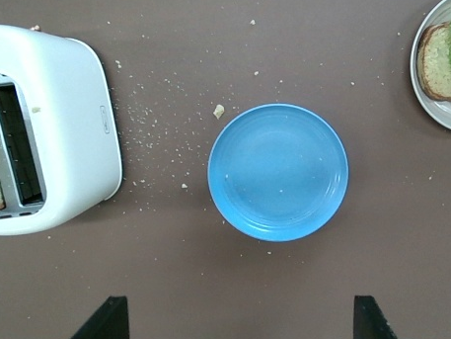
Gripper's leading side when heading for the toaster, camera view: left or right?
left
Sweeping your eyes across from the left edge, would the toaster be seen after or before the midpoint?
before
